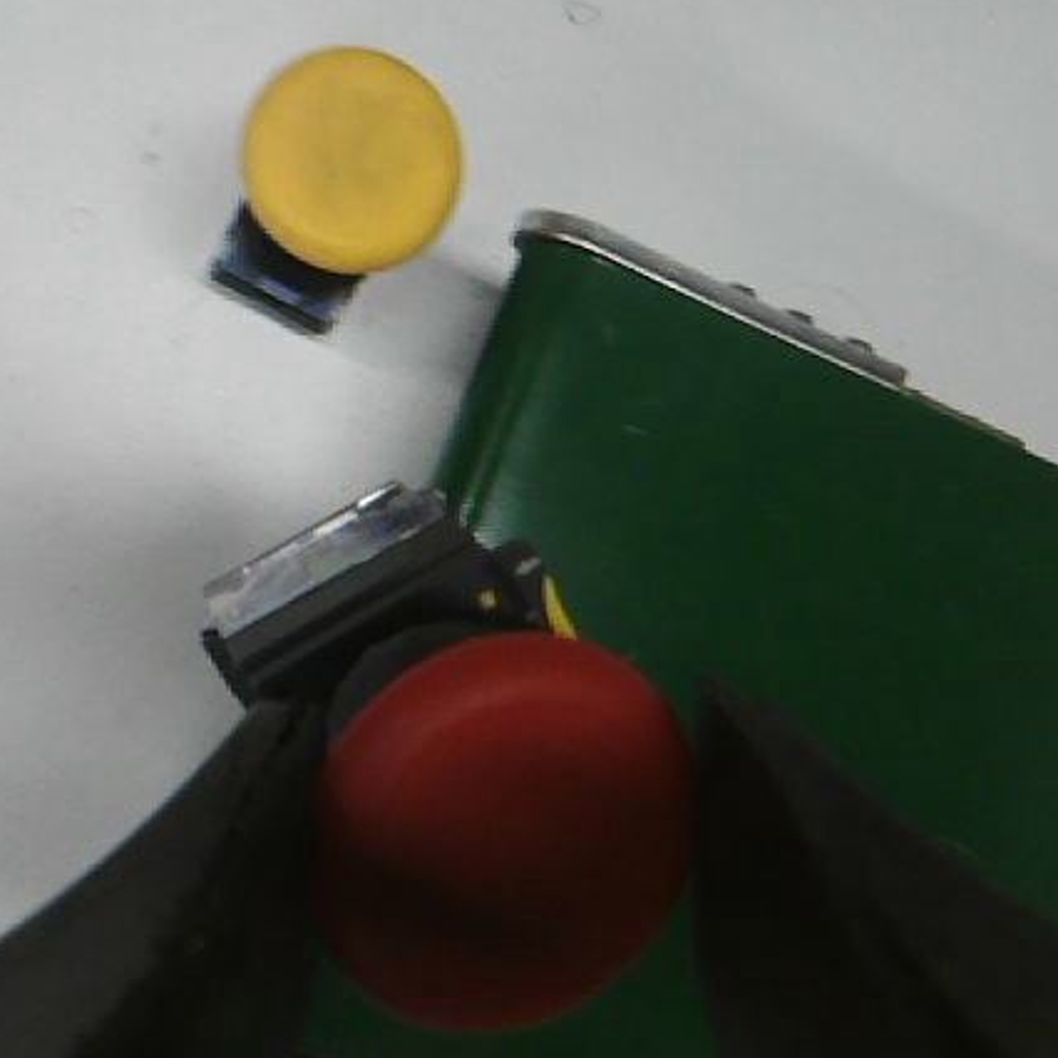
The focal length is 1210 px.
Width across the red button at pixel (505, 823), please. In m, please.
0.035 m

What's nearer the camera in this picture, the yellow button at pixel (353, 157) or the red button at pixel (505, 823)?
the red button

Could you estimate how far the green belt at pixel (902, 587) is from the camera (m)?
0.243 m

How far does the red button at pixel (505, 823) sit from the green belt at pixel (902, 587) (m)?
0.156 m

